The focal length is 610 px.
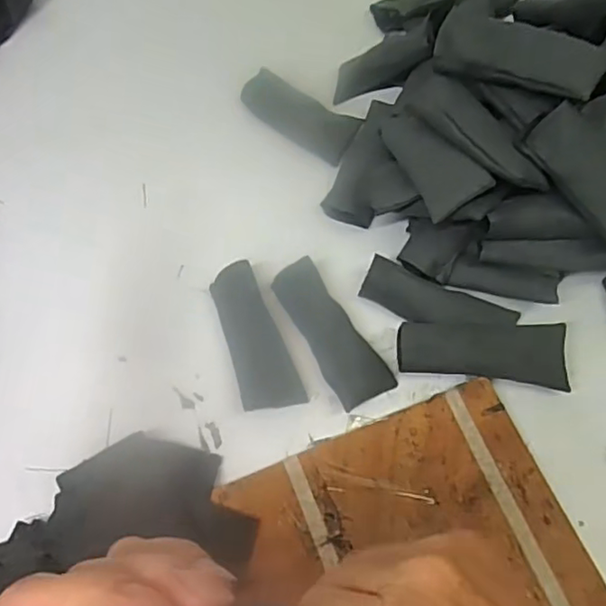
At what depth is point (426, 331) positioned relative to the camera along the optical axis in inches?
15.05

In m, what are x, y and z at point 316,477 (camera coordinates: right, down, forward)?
(0.008, 0.104, 0.364)

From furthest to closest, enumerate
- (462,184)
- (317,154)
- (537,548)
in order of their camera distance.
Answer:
(317,154), (462,184), (537,548)

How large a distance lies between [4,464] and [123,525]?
96 mm

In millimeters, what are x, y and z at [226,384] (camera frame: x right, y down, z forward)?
(-51, 54, 405)

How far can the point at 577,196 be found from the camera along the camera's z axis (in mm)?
363

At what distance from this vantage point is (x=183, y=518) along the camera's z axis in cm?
36.0

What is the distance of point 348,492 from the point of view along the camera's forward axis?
1.180ft

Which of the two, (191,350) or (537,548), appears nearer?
(537,548)

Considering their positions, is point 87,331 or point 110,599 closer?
point 110,599

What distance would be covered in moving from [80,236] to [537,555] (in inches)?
14.94

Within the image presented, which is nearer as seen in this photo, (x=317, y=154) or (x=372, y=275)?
(x=372, y=275)

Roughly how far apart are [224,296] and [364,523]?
0.174m

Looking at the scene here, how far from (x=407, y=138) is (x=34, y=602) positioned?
35.5 centimetres

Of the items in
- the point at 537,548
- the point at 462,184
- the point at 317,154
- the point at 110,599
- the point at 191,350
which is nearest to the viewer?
the point at 110,599

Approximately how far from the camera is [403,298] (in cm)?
40.8

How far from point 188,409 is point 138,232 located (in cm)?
14.9

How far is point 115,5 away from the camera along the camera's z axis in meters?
0.601

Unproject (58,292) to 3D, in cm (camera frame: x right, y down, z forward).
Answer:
(-17.9, -0.8, 44.5)

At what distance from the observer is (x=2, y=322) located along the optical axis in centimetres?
43.5

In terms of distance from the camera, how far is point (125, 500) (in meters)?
0.362

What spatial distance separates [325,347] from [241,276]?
7.8cm

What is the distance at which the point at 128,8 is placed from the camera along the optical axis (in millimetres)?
603
